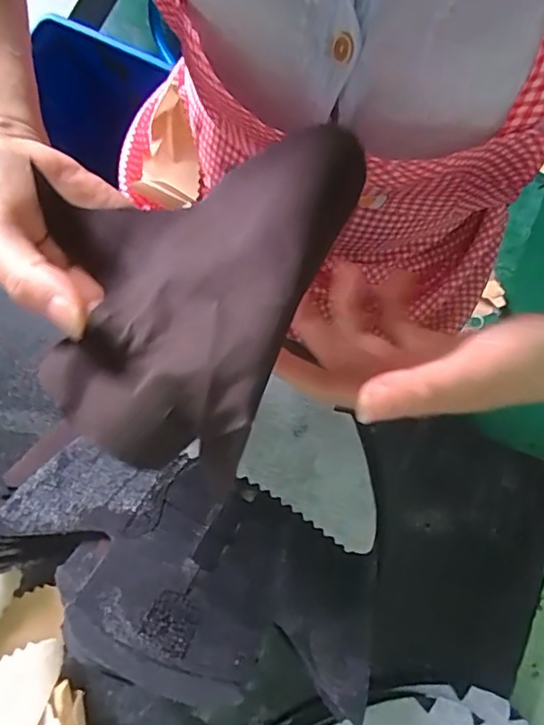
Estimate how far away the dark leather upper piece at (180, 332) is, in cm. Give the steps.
Endpoints: (227, 174), (227, 493)
True size ~ 13.5 cm
Size in the image = 493 - 174 = 319 px
Focal length ~ 540 px
Depth = focal length * true size / size in the image = 540 * 13.5 / 319 = 22.9 cm
